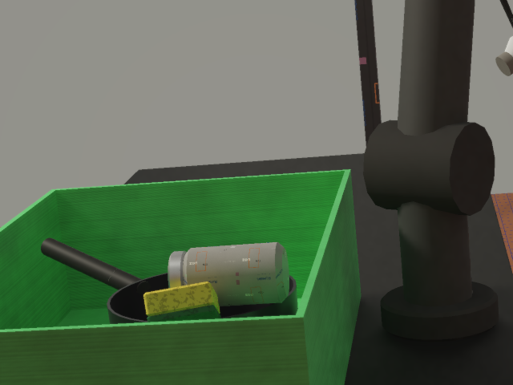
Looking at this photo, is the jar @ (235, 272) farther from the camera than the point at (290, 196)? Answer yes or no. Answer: no
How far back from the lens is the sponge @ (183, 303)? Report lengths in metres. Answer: 1.14 m
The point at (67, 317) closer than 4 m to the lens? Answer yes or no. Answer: yes
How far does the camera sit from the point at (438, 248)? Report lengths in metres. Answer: 1.46 m
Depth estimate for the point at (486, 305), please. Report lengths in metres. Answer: 1.47 m
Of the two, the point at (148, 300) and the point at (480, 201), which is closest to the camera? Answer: the point at (148, 300)
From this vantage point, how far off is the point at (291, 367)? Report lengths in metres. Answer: 1.05 m
